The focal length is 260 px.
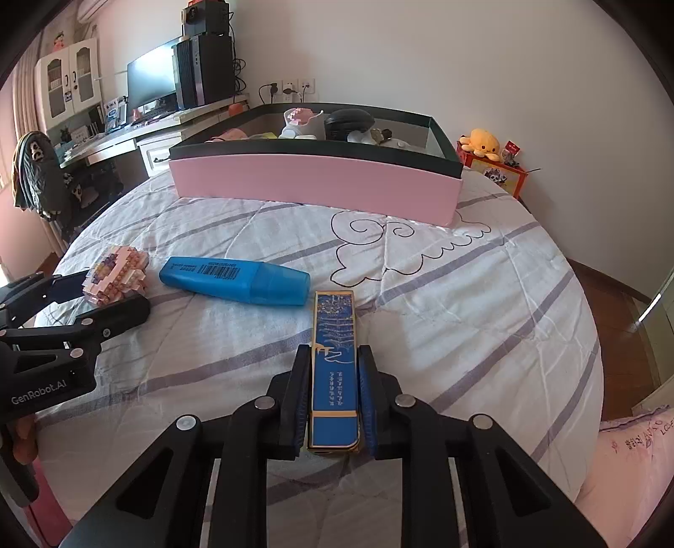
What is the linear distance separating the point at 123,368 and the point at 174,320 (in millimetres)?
45

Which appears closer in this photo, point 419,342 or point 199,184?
point 419,342

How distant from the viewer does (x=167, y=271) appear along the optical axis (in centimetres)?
14.6

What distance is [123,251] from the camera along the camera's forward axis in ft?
0.453

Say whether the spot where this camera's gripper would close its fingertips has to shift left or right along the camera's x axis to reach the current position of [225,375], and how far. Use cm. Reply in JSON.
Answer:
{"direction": "left", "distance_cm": 5.3}

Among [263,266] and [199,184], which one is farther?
[199,184]

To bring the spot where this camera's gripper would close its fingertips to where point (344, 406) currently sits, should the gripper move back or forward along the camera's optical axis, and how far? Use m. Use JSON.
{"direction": "back", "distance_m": 0.042}

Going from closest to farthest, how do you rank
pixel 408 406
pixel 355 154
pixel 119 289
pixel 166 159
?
pixel 408 406
pixel 119 289
pixel 355 154
pixel 166 159

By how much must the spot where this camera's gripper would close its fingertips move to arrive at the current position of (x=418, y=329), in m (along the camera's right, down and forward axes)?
(0.045, -0.015, 0.003)

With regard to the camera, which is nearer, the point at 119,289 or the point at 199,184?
the point at 119,289

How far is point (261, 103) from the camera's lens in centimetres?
109.0

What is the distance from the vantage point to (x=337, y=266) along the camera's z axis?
16.6 cm

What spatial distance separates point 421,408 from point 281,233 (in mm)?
155

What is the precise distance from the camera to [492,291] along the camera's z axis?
0.496 feet

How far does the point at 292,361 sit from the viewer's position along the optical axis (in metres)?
0.121

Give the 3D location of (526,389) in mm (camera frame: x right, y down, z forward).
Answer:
(104, 54, 103)

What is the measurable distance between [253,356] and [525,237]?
0.254m

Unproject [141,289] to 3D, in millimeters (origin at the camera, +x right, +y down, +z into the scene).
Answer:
(-122, 0, 134)

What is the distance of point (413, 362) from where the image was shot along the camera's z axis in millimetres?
119

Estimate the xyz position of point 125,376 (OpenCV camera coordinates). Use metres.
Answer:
(-0.115, 0.049, 0.104)

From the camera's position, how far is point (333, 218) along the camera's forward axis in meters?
0.204

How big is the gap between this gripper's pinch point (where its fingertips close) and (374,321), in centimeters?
3.0

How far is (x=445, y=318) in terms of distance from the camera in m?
0.137

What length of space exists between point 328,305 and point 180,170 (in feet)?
0.729

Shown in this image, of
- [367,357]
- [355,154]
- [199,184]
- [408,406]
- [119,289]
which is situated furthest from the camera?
[199,184]

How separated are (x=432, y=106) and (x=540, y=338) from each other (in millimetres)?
1260

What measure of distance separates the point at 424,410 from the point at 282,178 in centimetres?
20.3
